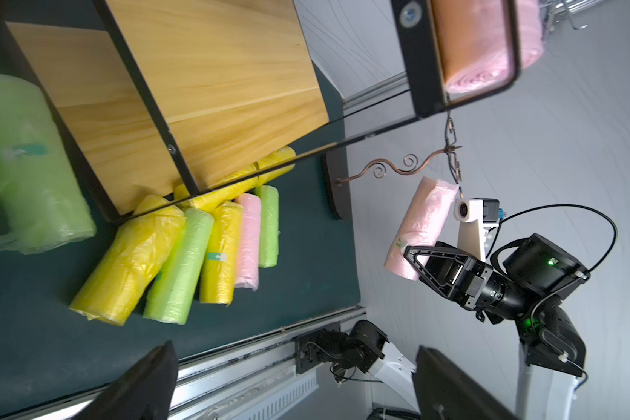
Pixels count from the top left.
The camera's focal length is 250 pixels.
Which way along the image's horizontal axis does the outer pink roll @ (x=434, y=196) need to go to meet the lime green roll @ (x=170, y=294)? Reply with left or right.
Left
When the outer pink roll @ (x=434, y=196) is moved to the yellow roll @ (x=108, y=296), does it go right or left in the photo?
Left
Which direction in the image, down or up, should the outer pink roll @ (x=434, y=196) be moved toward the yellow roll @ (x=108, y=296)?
Down
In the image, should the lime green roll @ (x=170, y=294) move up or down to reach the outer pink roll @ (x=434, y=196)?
Up
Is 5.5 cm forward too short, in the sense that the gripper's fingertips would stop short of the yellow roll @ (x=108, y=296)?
Yes
